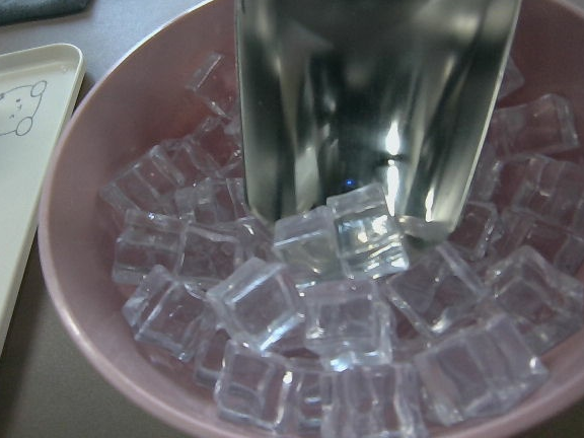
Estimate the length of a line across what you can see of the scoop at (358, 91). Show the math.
True size: about 9.0 cm
Endpoints: (239, 91), (498, 91)
Size in the image = 498 - 239 = 259 px
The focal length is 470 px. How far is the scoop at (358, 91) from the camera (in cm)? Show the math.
Depth = focal length * true size / size in the image = 470 * 9.0 / 259 = 16.3 cm
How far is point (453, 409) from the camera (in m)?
0.12
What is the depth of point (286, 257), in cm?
16.6
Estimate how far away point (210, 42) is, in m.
0.22
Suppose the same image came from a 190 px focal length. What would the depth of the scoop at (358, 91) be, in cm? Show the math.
Depth = focal length * true size / size in the image = 190 * 9.0 / 259 = 6.6 cm
